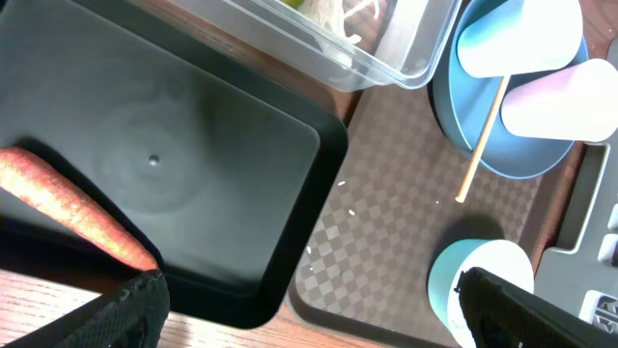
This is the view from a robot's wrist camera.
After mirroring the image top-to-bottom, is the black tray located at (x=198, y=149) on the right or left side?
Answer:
Left.
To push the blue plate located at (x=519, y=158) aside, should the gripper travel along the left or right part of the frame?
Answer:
Right.
